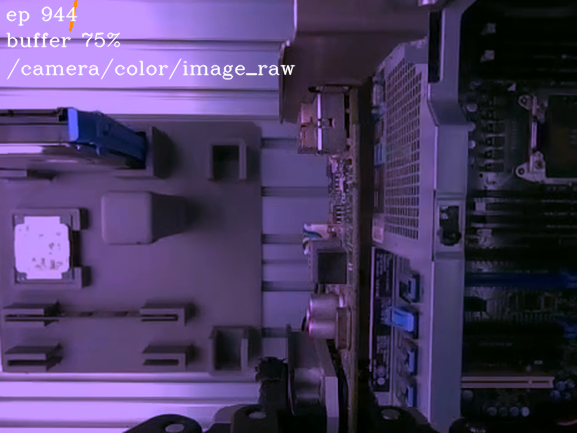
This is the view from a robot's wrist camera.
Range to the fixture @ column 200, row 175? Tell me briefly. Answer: 40.6 cm.
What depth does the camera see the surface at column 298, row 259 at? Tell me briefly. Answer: Around 41.3 cm.
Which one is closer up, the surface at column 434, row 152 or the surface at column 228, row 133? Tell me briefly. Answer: The surface at column 434, row 152 sits closer.
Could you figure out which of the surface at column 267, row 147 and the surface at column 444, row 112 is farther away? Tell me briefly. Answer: I'd go with the surface at column 267, row 147.
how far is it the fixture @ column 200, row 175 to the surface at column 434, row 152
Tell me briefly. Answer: About 21.6 cm, straight-line.
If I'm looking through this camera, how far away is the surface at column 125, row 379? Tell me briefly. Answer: 41.5 cm, roughly.
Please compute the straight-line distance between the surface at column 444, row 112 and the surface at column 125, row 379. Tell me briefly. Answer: Just about 33.4 cm.
